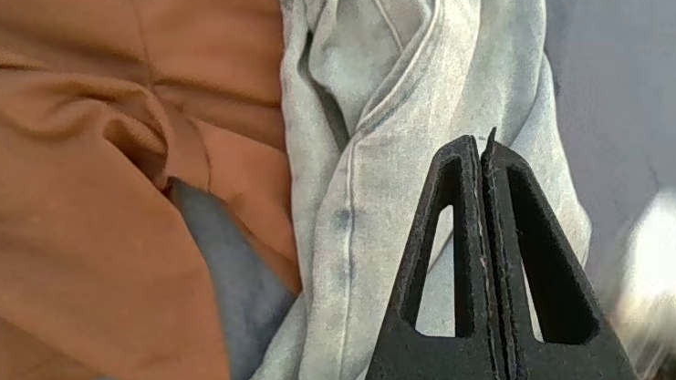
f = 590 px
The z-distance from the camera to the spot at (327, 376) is 35 centimetres.
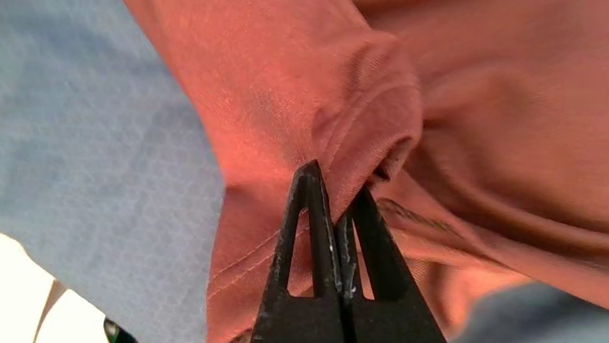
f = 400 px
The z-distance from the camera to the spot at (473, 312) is 17 centimetres.
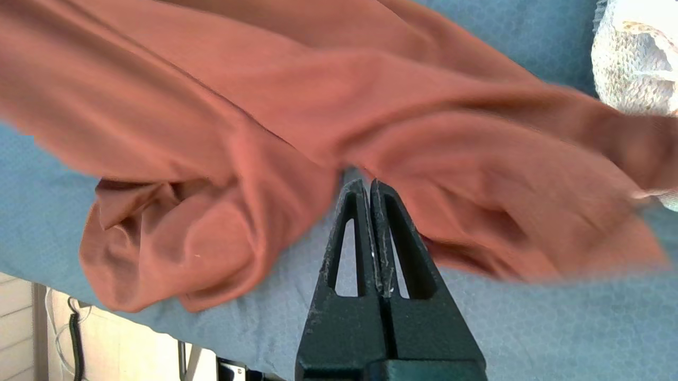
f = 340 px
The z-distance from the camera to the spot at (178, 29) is 24 centimetres.
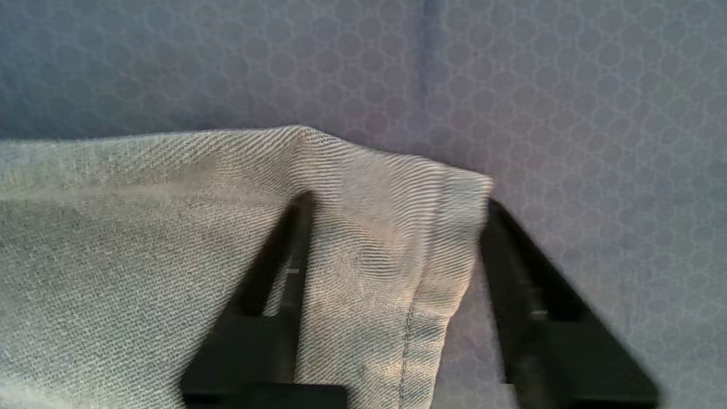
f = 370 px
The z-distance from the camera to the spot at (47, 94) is 12 centimetres.
